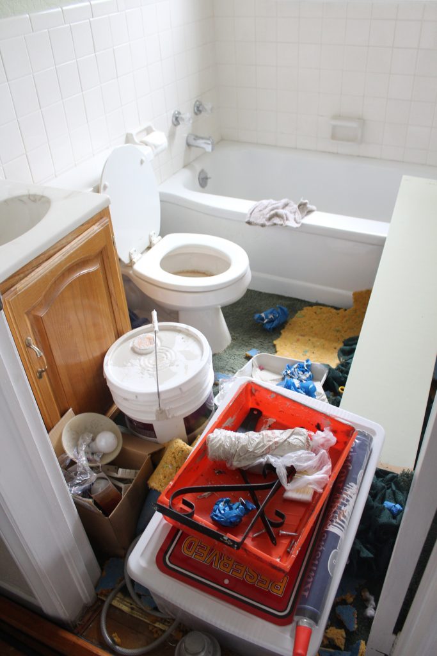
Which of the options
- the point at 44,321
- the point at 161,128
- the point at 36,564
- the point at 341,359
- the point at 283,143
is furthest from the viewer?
the point at 283,143

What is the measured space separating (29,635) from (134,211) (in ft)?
4.77

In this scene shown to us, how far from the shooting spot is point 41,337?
1403mm

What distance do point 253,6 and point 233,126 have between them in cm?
62

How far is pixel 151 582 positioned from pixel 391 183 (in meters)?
2.32

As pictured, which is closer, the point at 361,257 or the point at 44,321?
the point at 44,321

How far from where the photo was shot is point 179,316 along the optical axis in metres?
2.18

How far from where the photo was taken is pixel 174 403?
1567 mm

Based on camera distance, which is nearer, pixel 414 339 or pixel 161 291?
pixel 414 339

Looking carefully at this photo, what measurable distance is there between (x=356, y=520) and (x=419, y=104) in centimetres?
216

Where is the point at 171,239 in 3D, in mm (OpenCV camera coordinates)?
(-202, -376, 2242)

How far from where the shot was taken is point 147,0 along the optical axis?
223 cm

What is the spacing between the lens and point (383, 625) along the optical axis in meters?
1.09

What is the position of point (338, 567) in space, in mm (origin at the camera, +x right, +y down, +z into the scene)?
(258, 515, 1131)

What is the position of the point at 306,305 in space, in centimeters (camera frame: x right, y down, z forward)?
(42, -11, 252)

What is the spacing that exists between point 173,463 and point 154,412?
158mm

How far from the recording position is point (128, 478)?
1.51m

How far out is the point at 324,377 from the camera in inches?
78.0

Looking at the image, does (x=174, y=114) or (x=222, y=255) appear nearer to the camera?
(x=222, y=255)

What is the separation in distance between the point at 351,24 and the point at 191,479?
2.32 meters

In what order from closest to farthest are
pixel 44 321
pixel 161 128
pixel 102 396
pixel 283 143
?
pixel 44 321 → pixel 102 396 → pixel 161 128 → pixel 283 143

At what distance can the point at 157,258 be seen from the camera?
2.14 meters

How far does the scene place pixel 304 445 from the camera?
1.28m
